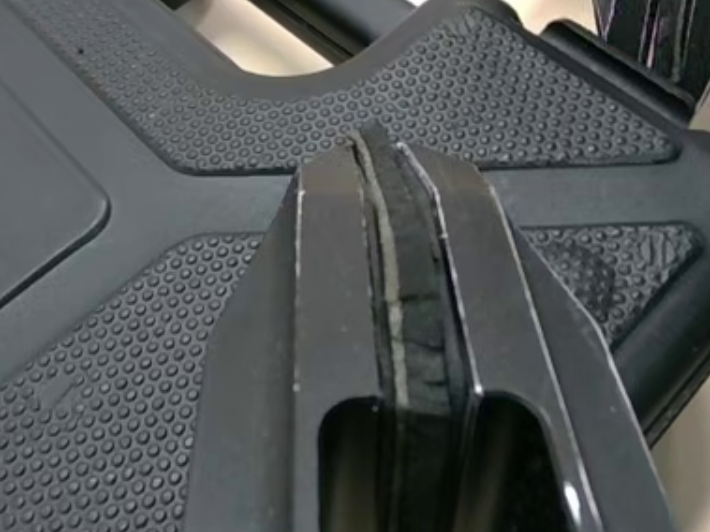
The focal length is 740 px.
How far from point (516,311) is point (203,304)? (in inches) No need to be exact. ~2 in
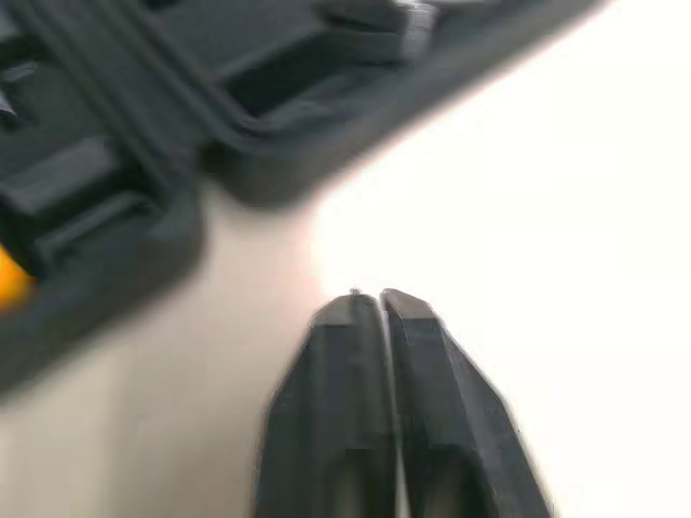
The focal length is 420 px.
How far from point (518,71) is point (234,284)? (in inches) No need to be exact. ~5 in
